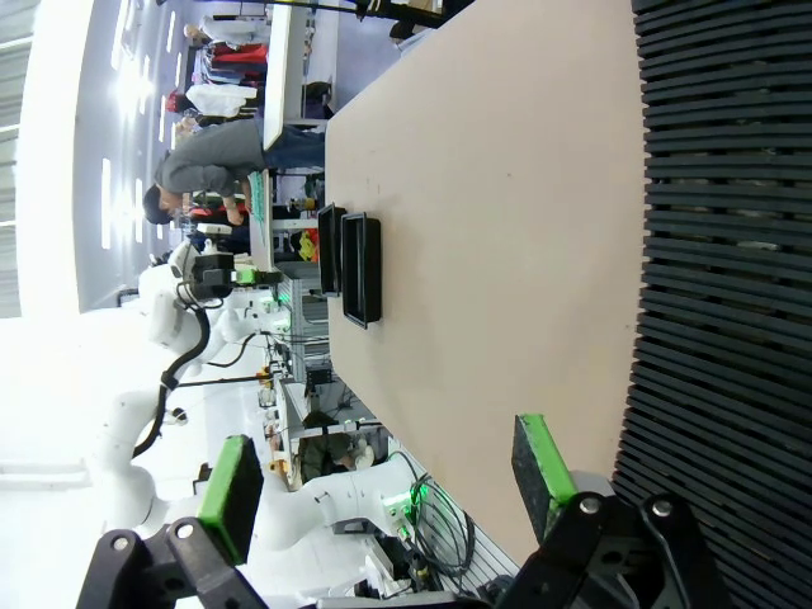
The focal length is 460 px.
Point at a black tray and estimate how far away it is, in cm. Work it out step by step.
Pixel: (359, 229)
Edges: (361, 213), (361, 325)
Apparent size = 325 - 213 = 112 px
Real size ≈ 19.0 cm
Distance = focal length * real size / apparent size = 460 * 19.0 / 112 = 78.0 cm
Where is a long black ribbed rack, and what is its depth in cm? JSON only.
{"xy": [717, 425], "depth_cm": 20.9}
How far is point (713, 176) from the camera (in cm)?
20.1
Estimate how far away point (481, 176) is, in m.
0.45
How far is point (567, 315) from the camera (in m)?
0.35
